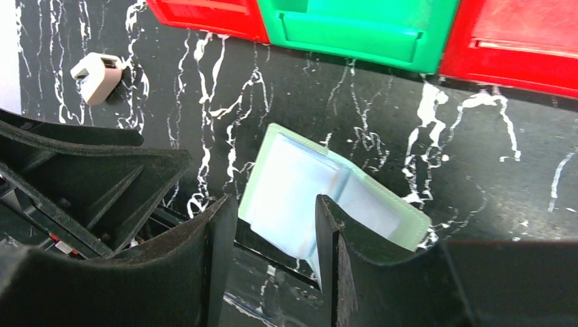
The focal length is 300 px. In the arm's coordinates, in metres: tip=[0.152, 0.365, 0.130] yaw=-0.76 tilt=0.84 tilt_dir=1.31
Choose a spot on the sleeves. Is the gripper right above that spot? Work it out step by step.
Sleeves: pixel (300, 184)
Going straight down, the gripper lands at: (337, 170)
Error right in the picture ≈ -0.032 m
Error up in the picture ≈ -0.014 m
Picture right, in the arm's axes = (cos(yaw), sin(yaw)) = (cos(-0.76), sin(-0.76)) = (0.725, -0.689)
Picture up, in the arm's axes = (-sin(yaw), cos(yaw)) = (0.689, 0.725)
Move = error right × picture right + error up × picture up = -0.032 × (0.725, -0.689) + (-0.014) × (0.689, 0.725) = (-0.033, 0.012) m
New position = tip + move = (0.152, 0.365) + (-0.033, 0.012) = (0.119, 0.377) m
Length of the move = √((-0.033)² + 0.012²) = 0.035 m
Lined up (within 0.02 m)? 0.035 ≥ 0.02, so no
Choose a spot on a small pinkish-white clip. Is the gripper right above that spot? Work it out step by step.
Small pinkish-white clip: pixel (96, 67)
Going straight down, the gripper lands at: (337, 170)
Error right in the picture ≈ -0.278 m
Error up in the picture ≈ 0.100 m
Picture right, in the arm's axes = (cos(yaw), sin(yaw)) = (cos(-0.76), sin(-0.76)) = (0.725, -0.689)
Picture up, in the arm's axes = (-sin(yaw), cos(yaw)) = (0.689, 0.725)
Move = error right × picture right + error up × picture up = -0.278 × (0.725, -0.689) + 0.100 × (0.689, 0.725) = (-0.133, 0.264) m
New position = tip + move = (0.152, 0.365) + (-0.133, 0.264) = (0.019, 0.629) m
Length of the move = √((-0.133)² + 0.264²) = 0.296 m
Lined up (within 0.02 m)? 0.296 ≥ 0.02, so no
